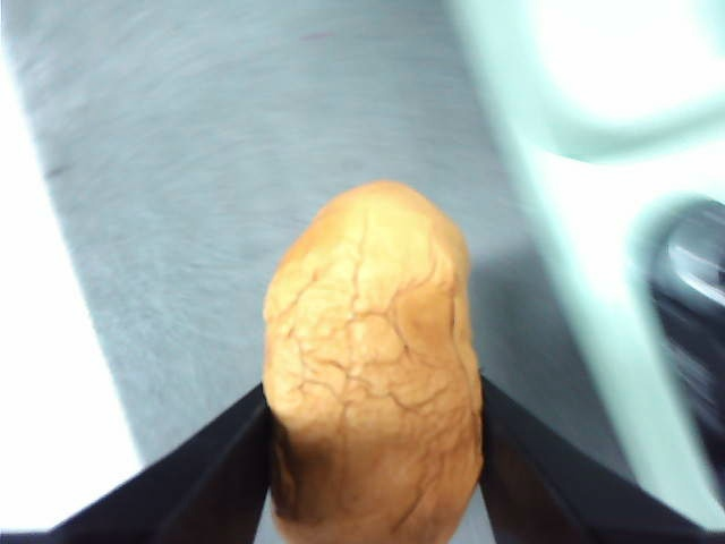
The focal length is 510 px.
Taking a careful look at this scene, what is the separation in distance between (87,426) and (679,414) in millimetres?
254

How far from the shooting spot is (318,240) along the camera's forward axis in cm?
12.1

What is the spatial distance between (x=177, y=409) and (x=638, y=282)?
208 mm

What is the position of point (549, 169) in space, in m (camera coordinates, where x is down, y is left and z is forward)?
(-0.038, -0.067, 0.192)

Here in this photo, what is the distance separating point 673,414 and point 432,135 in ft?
0.52

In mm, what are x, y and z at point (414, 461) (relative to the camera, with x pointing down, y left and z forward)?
(39, -9, 104)

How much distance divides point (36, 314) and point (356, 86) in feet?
0.63

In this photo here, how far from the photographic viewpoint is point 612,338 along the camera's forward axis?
191 mm

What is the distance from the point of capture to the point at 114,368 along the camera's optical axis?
0.808 ft

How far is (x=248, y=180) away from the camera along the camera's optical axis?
9.90 inches

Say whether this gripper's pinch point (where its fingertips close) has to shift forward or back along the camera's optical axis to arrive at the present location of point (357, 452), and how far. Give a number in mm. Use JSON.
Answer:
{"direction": "back", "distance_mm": 20}

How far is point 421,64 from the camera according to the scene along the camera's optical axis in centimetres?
25.4

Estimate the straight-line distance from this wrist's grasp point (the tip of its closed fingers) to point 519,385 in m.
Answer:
0.14

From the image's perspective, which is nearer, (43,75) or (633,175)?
(633,175)

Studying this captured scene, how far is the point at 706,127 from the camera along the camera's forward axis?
18.7 cm

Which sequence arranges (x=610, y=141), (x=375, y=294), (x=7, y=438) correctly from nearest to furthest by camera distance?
(x=375, y=294) → (x=610, y=141) → (x=7, y=438)

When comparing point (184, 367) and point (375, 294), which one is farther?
point (184, 367)

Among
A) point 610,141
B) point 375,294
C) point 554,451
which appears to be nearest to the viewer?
point 554,451

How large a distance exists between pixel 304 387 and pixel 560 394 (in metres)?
0.17

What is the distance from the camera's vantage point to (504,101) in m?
0.21

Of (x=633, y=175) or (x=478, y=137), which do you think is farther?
(x=478, y=137)

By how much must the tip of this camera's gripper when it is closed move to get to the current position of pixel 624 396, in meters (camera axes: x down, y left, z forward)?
(0.017, -0.094, 0.069)

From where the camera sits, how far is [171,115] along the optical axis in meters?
0.25

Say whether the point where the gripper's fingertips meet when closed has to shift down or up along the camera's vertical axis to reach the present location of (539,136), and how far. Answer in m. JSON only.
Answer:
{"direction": "up", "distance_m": 0.080}

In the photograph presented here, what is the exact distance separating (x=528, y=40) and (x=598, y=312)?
0.10m

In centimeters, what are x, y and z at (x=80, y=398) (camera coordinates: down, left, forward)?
(6.1, 13.9, 24.5)

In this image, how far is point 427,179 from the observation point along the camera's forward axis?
251 millimetres
